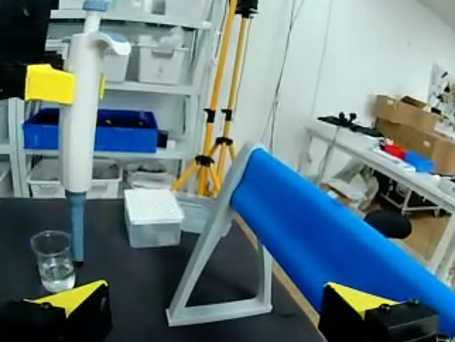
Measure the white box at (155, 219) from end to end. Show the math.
Actual size ≈ 10.8 cm
Endpoints: (126, 219), (182, 219)
Apparent size = 182 - 126 = 56 px
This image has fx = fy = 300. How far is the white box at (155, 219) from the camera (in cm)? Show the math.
Distance from the camera = focal length · actual size / apparent size = 300 · 10.8 / 56 = 57.9 cm
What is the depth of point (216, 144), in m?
2.107
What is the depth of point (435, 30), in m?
2.854
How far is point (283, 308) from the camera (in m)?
0.453
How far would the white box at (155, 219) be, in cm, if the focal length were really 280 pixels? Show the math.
Distance from the camera = focal length · actual size / apparent size = 280 · 10.8 / 56 = 54.0 cm
